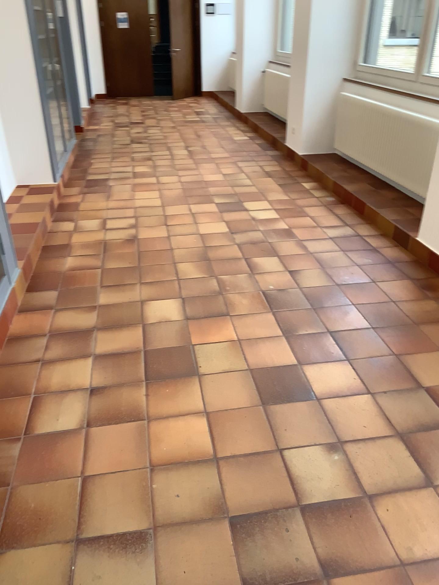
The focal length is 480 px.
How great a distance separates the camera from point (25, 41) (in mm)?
4047

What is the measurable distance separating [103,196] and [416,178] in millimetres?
2871

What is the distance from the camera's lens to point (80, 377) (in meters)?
2.30

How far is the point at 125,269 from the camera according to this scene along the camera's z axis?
10.9ft

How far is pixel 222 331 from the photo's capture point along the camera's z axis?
264 cm

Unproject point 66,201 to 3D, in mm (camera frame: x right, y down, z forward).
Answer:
(-1436, -803, 4570)

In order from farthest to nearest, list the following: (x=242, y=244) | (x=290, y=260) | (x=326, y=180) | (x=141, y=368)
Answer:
(x=326, y=180) → (x=242, y=244) → (x=290, y=260) → (x=141, y=368)

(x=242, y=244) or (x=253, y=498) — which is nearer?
(x=253, y=498)

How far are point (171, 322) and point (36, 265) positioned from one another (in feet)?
4.04

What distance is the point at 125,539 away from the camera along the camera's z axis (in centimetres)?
156

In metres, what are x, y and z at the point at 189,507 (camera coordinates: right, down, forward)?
(-0.10, 0.76, 1.66)

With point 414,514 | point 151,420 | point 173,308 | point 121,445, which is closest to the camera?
point 414,514

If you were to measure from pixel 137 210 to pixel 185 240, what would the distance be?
2.79ft

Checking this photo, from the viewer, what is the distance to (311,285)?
311 cm

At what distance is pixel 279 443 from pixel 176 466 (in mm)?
414

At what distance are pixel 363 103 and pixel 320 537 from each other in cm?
405

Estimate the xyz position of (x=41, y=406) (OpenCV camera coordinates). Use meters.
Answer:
(-0.77, 0.53, 2.11)

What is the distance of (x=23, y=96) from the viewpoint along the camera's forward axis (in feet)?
13.7

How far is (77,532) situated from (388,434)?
1.23 meters

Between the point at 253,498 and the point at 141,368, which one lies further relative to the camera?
the point at 141,368

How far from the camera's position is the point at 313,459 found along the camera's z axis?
6.06ft

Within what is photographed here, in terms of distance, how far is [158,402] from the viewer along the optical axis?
84.4 inches

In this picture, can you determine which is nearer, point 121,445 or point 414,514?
point 414,514
